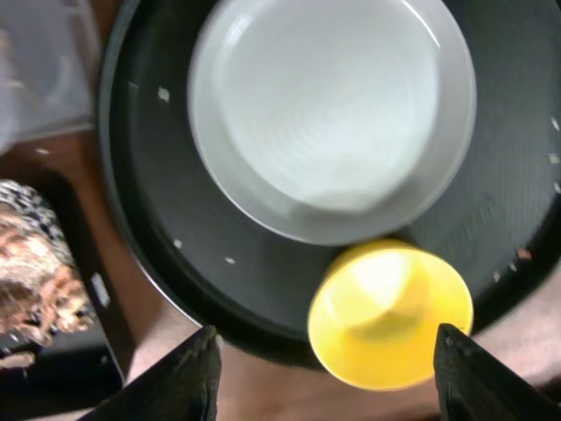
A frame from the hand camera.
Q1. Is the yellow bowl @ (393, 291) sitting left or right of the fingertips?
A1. With respect to the fingers, the yellow bowl is located on the right.

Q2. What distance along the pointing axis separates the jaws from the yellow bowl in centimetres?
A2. The approach-axis offset between the TCP and the yellow bowl is 19.0 centimeters.

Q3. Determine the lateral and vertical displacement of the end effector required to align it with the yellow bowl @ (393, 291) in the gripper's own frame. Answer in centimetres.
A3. To line the gripper up with the yellow bowl @ (393, 291) in its own frame, it should move 5.4 centimeters right and 13.2 centimeters down.

